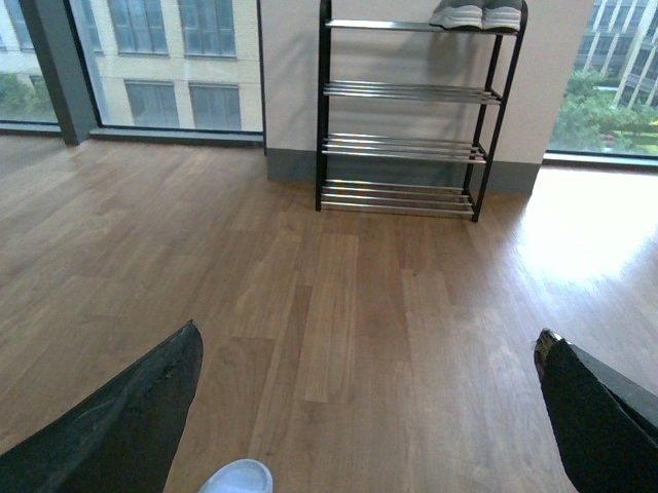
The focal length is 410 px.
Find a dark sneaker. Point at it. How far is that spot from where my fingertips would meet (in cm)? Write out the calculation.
Where the fingertips would meet: pixel (364, 338), depth ≈ 10.2 cm
Dark sneaker: pixel (453, 14), depth ≈ 97.5 cm
Forward = object depth − fingertip depth = 97.5 − 10.2 = 87.3 cm
Right of the fingertips ≈ 29.0 cm
Down from the fingertips ≈ -59.1 cm
Distance = √(forward² + right² + down²) = √(87.3² + 29.0² + (-59.1)²) = 109.3 cm
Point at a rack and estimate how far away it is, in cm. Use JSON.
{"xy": [334, 194], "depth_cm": 137.1}
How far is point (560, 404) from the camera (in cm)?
8.7
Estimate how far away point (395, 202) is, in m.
1.333
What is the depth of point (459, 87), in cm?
122.6
